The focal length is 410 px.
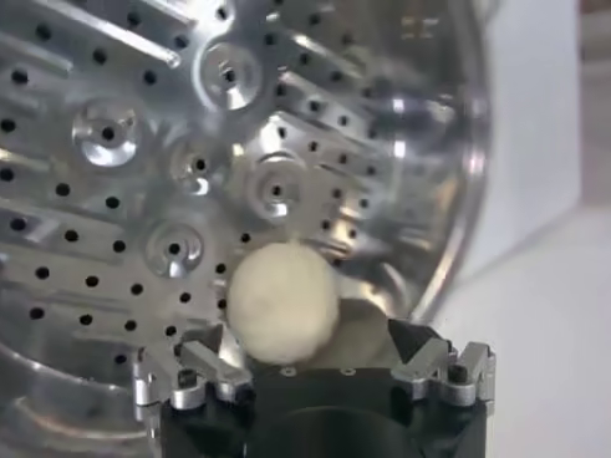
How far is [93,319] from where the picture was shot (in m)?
0.226

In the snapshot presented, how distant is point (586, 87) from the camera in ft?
3.646

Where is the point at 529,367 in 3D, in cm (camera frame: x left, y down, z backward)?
(-24.4, 15.1, -45.1)

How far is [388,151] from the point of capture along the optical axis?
0.940 ft

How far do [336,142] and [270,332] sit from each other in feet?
0.422

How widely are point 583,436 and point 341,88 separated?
1.236 feet

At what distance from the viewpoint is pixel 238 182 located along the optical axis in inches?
9.62

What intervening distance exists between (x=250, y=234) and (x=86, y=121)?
11.0 cm

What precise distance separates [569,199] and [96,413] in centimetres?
70.4

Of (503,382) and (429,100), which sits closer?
(429,100)

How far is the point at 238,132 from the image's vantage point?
23.9cm

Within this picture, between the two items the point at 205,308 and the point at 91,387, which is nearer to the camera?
the point at 91,387

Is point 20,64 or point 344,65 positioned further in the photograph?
point 344,65

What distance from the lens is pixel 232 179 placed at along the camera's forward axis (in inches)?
9.54

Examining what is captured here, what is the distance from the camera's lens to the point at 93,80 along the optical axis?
199 mm

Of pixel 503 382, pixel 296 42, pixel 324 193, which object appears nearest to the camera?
pixel 296 42

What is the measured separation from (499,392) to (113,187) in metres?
0.426

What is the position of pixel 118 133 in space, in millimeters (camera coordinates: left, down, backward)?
(97, -49, -209)

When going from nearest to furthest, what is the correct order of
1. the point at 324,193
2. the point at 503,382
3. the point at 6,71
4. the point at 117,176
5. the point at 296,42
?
the point at 6,71 < the point at 117,176 < the point at 296,42 < the point at 324,193 < the point at 503,382

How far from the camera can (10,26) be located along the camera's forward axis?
17.8cm

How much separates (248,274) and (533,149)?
52.0 centimetres

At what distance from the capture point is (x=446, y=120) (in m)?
0.250

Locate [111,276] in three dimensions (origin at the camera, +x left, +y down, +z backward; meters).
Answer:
(0.109, 0.027, -0.225)
